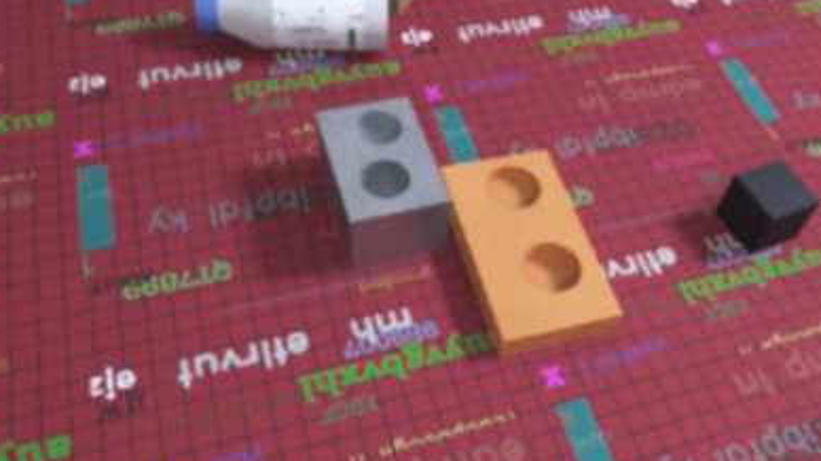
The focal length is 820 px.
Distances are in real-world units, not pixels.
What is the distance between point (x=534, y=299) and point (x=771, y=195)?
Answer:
15.1 centimeters
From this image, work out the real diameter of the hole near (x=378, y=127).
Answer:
2.7 centimeters
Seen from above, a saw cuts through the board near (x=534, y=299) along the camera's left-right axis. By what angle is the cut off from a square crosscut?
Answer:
17 degrees
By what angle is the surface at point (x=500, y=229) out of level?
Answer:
0 degrees
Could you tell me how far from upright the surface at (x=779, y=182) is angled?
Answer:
90 degrees
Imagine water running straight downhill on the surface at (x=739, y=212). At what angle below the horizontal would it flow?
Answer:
90 degrees
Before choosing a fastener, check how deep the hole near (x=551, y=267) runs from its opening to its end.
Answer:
1.4 centimeters
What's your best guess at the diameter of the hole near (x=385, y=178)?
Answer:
2.7 centimeters
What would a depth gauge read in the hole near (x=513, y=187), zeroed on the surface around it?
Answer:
1.1 centimeters
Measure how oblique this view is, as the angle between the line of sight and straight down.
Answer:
37 degrees
